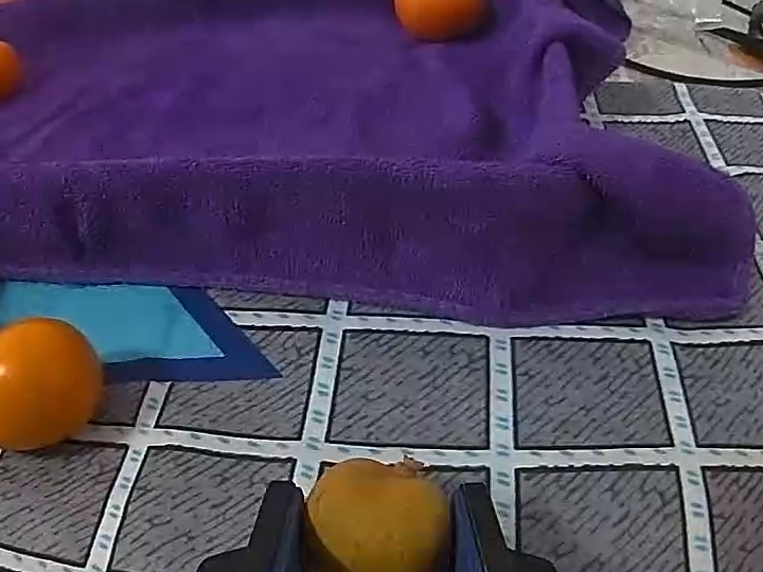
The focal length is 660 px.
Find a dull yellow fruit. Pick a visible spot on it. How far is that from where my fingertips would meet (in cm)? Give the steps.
Where the fingertips would meet: at (381, 516), depth ≈ 12.9 cm
Dull yellow fruit: at (380, 540), depth ≈ 9.7 cm
Forward = object depth − fingertip depth = 9.7 − 12.9 = -3.2 cm
Right of the fingertips ≈ 0.0 cm
Down from the fingertips ≈ -0.5 cm
Straight-line distance = √(forward² + right² + down²) = √((-3.2)² + 0.0² + (-0.5)²) = 3.2 cm
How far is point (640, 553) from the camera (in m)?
0.120
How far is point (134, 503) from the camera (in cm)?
13.5
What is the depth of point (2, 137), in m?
0.251
